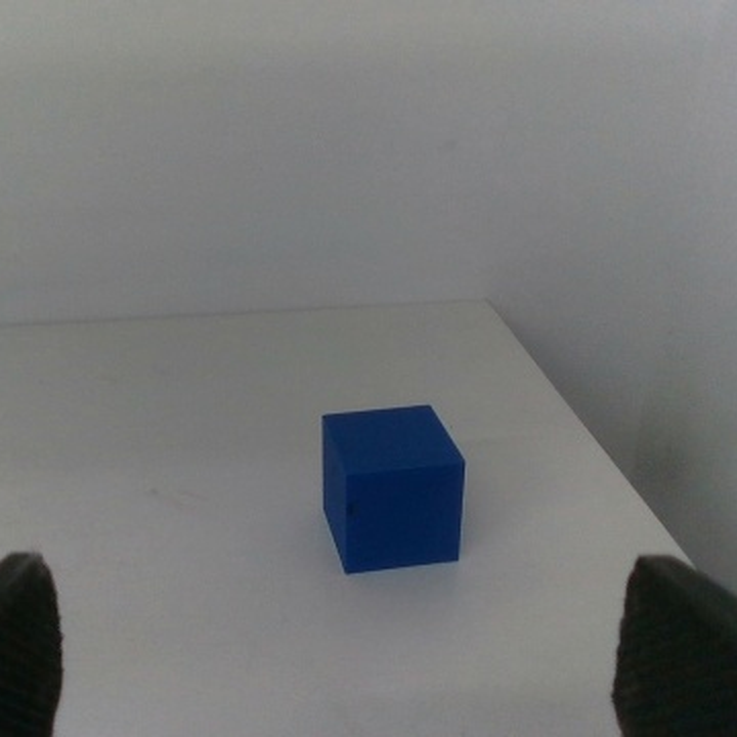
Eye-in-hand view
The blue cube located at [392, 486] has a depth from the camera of 15.0 in.
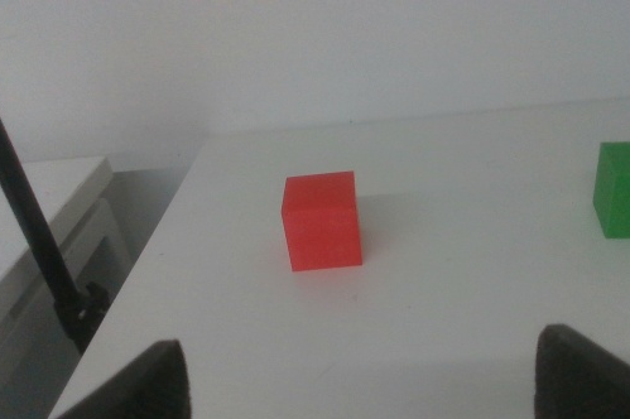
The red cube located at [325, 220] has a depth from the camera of 15.6 in.
